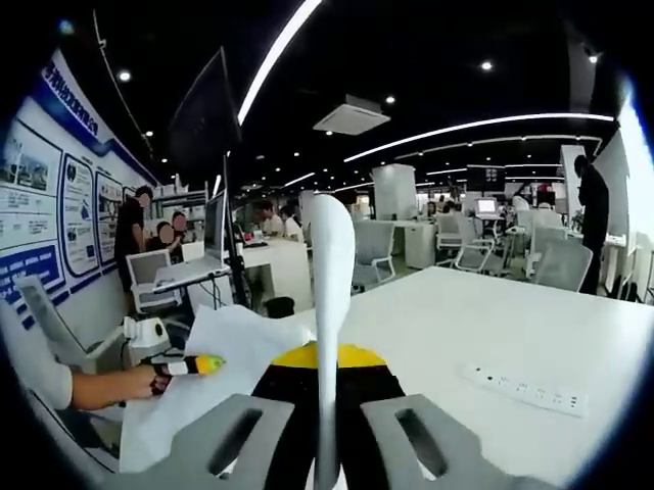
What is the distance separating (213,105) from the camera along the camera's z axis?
0.494 metres

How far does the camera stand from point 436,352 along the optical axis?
361mm

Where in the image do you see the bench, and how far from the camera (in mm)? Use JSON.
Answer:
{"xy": [461, 327], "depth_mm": 427}

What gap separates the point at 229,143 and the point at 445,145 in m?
5.579

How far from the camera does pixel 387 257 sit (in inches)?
81.62

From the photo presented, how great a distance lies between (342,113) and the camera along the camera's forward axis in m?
2.677

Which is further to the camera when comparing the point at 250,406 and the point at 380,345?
the point at 380,345

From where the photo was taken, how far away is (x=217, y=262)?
2.082 ft

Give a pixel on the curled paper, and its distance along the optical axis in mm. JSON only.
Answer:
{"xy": [220, 377], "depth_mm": 323}

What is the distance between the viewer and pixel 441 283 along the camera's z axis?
739 millimetres

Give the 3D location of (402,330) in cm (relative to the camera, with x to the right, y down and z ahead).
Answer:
(18.0, 20.0, 47.2)

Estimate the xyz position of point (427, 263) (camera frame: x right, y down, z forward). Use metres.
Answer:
(1.707, 0.273, 3.387)

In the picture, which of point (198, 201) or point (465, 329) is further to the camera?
point (198, 201)

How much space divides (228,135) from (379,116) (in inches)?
116.96

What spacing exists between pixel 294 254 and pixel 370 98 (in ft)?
8.996

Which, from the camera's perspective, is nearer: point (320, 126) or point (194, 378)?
point (194, 378)

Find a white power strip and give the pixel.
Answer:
[526,391]

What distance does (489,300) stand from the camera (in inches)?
20.43

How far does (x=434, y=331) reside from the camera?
44.0 centimetres

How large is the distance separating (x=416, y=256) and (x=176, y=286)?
3.519m
